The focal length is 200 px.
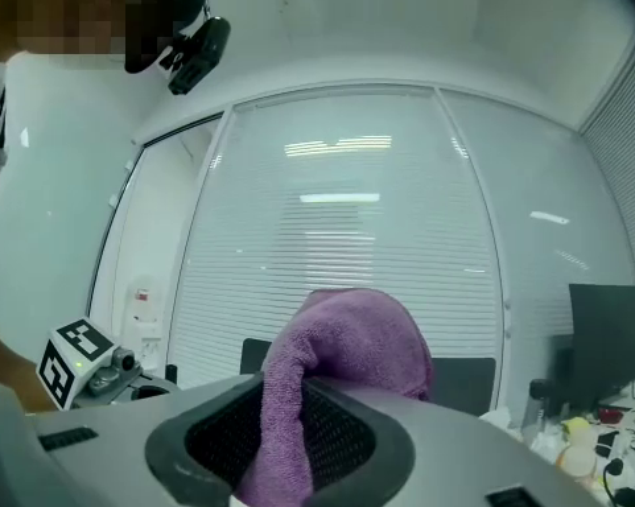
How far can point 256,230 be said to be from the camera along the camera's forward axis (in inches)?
30.83

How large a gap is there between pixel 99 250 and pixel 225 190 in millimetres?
1121

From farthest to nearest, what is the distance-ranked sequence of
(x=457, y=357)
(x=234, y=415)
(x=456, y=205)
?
(x=456, y=205) > (x=457, y=357) > (x=234, y=415)

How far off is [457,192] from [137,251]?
2196 mm

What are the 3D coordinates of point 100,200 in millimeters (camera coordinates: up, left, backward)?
(452, 1542, -931)

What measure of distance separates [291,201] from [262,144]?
1.430ft

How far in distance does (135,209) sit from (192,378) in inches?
59.86

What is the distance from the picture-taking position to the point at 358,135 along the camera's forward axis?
36.23 inches

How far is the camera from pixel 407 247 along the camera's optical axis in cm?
69.0

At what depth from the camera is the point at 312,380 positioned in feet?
0.290

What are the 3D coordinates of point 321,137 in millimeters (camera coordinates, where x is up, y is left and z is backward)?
(574, -34, -940)

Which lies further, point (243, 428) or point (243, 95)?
point (243, 95)

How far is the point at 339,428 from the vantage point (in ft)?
0.202

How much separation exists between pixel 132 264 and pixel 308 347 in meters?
1.968

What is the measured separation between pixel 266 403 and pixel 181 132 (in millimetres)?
1855

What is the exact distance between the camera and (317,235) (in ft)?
2.450

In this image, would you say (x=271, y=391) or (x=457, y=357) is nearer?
(x=271, y=391)

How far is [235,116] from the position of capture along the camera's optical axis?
1.123 meters

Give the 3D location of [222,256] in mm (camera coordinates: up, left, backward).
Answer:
(-9, 389, -758)

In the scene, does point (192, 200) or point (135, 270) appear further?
point (135, 270)

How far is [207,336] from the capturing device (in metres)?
0.647

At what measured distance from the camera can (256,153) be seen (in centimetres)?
95.0

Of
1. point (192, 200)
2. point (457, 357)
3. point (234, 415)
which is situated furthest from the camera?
point (192, 200)
